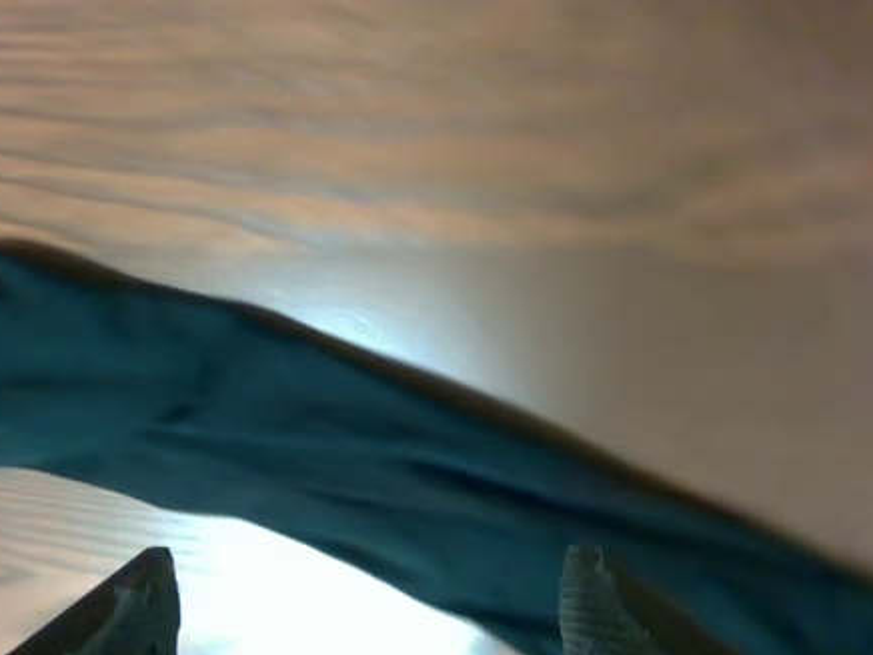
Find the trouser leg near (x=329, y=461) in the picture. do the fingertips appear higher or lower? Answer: lower
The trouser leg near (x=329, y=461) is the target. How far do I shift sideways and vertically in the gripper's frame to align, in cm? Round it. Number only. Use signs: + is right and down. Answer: -2, 10
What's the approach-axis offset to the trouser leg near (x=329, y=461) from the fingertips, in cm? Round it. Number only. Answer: 18
